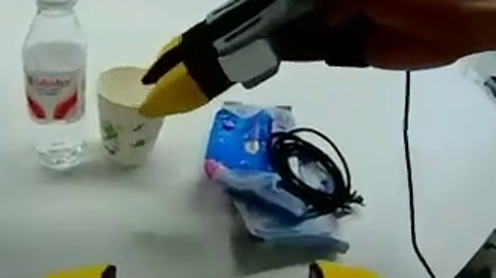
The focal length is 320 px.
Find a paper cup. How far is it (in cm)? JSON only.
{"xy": [129, 133], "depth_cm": 27.4}
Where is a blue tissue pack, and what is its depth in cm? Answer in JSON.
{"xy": [272, 213], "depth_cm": 28.8}
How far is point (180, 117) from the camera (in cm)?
39.0
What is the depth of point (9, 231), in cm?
21.4
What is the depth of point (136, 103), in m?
0.285
